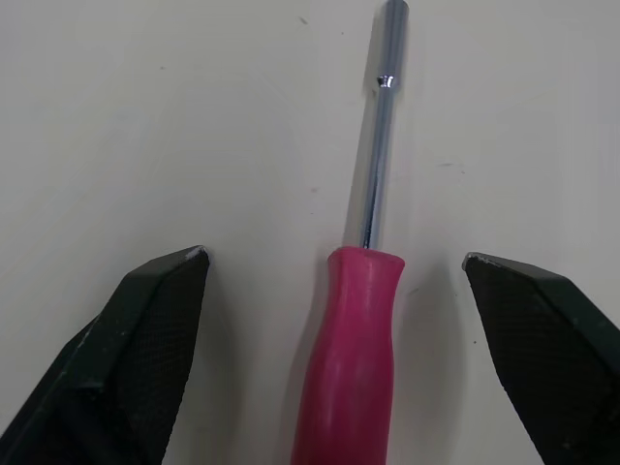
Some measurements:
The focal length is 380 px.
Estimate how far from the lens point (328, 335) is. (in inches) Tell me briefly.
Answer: The camera sees point (328, 335) at a depth of 3.5 in.
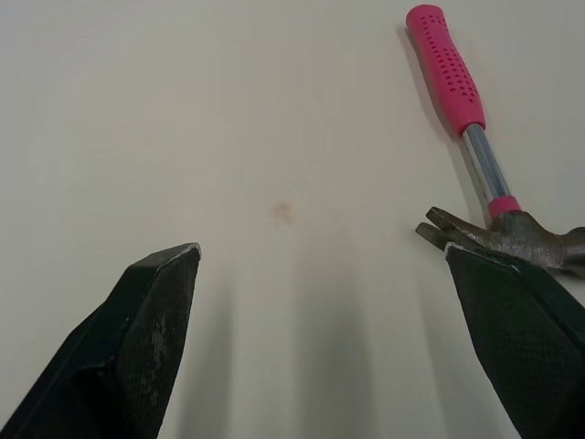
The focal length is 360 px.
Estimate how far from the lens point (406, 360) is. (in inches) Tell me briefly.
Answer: The camera sees point (406, 360) at a depth of 5.0 in.
